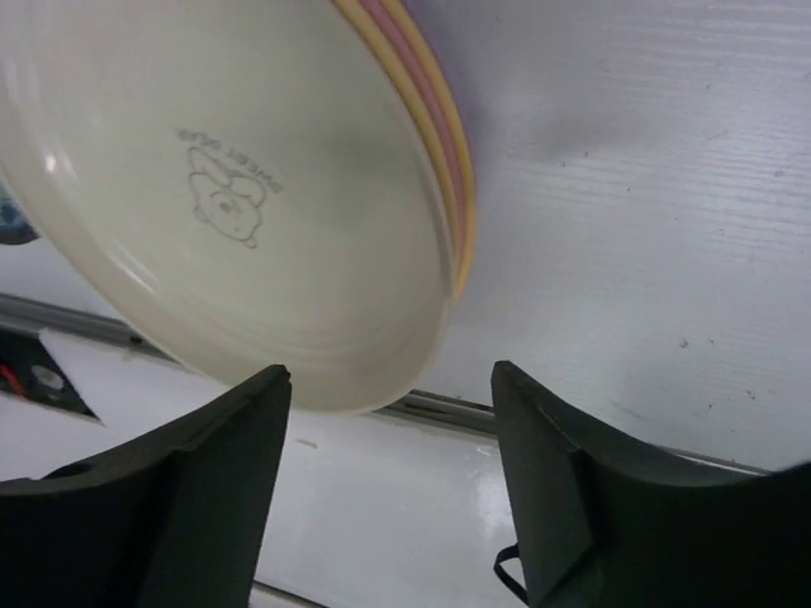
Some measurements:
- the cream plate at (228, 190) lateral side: Left
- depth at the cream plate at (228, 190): 19.5 cm
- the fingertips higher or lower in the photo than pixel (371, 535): Higher
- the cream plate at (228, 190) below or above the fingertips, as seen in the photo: Above
